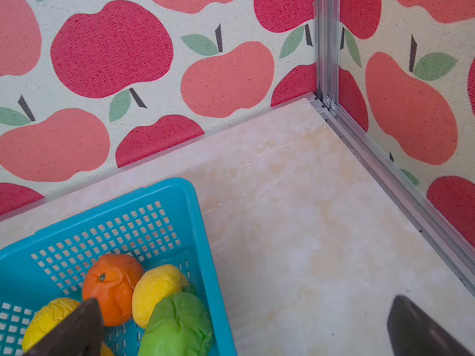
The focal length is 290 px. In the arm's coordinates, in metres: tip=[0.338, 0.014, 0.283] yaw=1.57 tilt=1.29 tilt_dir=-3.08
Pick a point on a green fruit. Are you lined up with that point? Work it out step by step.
Green fruit: pixel (176, 342)
Going straight down, the gripper lands: below the image
Gap right in the image ~ -0.092 m
Gap up in the image ~ 0.040 m
Image right, in the arm's axes = (cos(yaw), sin(yaw)) = (cos(1.57), sin(1.57)) = (0.001, 1.000)
Image up, in the arm's axes = (-sin(yaw), cos(yaw)) = (-1.000, 0.001)
Move = gap right * image right + gap up * image up = -0.092 * (0.001, 1.000) + 0.040 * (-1.000, 0.001) = (-0.040, -0.092) m
New position = tip + move = (0.338, 0.014) + (-0.040, -0.092) = (0.298, -0.078) m
Length of the move = sqrt((-0.040)**2 + (-0.092)**2) = 0.100 m
Lined up (within 0.02 m)? 0.100 >= 0.02, so no
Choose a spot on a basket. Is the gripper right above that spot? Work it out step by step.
Basket: pixel (150, 226)
Going straight down, the gripper lands: below the image
Gap right in the image ~ -0.168 m
Gap up in the image ~ 0.182 m
Image right, in the arm's axes = (cos(yaw), sin(yaw)) = (cos(1.57), sin(1.57)) = (0.001, 1.000)
Image up, in the arm's axes = (-sin(yaw), cos(yaw)) = (-1.000, 0.001)
Move = gap right * image right + gap up * image up = -0.168 * (0.001, 1.000) + 0.182 * (-1.000, 0.001) = (-0.182, -0.168) m
New position = tip + move = (0.338, 0.014) + (-0.182, -0.168) = (0.156, -0.154) m
Length of the move = sqrt((-0.182)**2 + (-0.168)**2) = 0.248 m
Lined up (within 0.02 m)? 0.248 >= 0.02, so no
